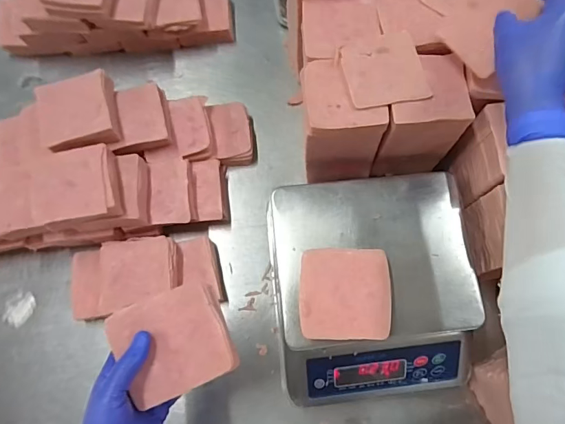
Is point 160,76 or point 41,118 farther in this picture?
point 160,76

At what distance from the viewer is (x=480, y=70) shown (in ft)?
1.386

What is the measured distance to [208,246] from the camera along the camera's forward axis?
578 millimetres

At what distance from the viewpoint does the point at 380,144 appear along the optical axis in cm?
49.2

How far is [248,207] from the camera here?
2.019 ft

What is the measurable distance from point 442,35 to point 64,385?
0.631 meters

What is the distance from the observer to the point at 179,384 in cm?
38.1

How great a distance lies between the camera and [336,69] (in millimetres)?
460

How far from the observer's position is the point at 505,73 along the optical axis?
347 mm

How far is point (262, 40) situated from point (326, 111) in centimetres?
32.4

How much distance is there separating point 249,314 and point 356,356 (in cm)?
16.6

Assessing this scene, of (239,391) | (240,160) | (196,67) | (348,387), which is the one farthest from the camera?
(196,67)

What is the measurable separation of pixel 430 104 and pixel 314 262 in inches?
8.48

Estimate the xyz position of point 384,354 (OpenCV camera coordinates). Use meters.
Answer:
(0.119, 0.165, 0.472)

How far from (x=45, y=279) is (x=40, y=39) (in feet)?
1.181

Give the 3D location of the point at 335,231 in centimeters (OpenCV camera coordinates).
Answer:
(6.2, 2.3, 47.4)

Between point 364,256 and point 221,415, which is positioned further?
point 221,415

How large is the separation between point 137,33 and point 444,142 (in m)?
0.495

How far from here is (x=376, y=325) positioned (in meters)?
0.415

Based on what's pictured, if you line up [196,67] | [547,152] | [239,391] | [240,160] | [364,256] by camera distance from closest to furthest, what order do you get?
[547,152] < [364,256] < [239,391] < [240,160] < [196,67]

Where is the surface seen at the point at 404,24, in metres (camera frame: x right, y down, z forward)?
(0.143, -0.218, 0.470)

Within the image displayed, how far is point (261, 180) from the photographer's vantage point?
2.074ft

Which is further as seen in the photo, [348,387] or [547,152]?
[348,387]
